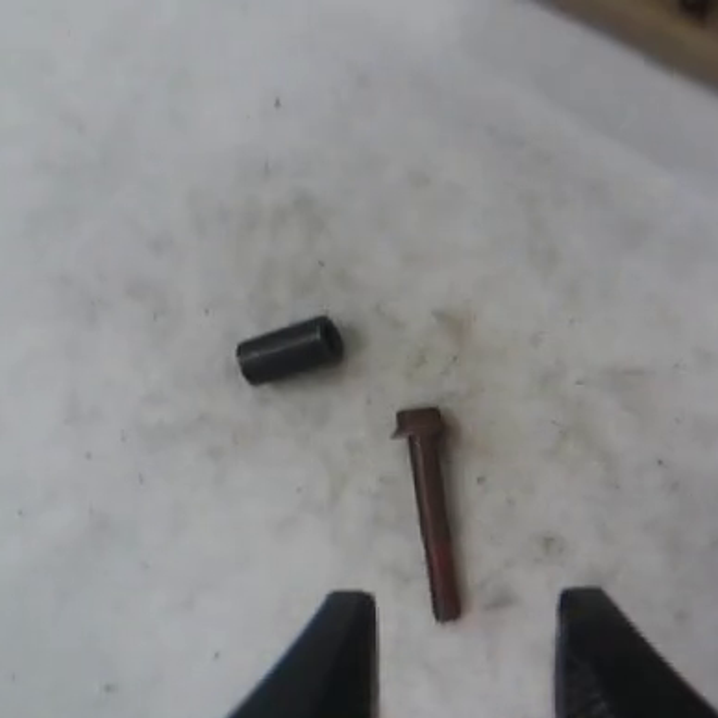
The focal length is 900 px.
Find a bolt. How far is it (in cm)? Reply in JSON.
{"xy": [432, 509], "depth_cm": 30.5}
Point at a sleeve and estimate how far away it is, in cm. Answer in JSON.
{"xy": [291, 350], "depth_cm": 31.9}
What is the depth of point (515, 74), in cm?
32.2
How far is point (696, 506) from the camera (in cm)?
29.1
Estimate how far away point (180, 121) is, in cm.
35.8
